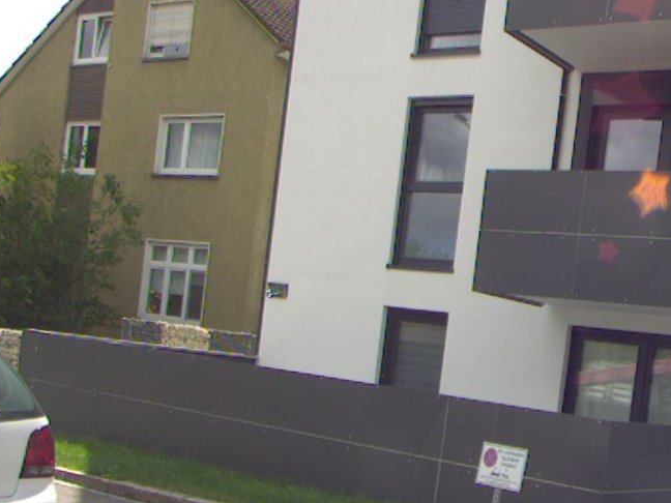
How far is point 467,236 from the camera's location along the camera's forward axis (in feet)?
44.7

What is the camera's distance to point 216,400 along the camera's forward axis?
10.9m

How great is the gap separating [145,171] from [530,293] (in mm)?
16897

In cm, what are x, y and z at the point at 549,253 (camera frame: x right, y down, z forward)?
(224, -2, 1079)

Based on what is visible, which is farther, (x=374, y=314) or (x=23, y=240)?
(x=23, y=240)

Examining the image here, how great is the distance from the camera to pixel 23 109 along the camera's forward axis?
30347mm

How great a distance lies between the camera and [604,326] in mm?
12002

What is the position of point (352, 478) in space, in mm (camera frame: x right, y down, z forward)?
(141, 2000, 9494)

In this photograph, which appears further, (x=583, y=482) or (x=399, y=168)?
(x=399, y=168)

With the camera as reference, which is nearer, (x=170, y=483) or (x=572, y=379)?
(x=170, y=483)

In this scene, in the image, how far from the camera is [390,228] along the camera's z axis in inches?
575

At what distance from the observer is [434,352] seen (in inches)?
548

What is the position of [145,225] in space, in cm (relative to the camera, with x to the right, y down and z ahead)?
(-426, -49, 2613)

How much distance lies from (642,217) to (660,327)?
187 cm

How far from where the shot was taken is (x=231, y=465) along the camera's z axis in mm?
10684

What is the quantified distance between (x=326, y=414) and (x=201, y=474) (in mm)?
1346

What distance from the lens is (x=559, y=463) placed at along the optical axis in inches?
315

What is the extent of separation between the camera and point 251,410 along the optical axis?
10573 mm

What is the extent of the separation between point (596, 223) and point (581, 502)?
11.8 ft

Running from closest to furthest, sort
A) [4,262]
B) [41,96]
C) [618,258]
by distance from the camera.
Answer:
[618,258] < [4,262] < [41,96]

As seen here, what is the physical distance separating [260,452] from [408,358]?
425cm

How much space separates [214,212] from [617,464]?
17637 millimetres

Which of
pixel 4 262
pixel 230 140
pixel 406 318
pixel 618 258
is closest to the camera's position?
pixel 618 258
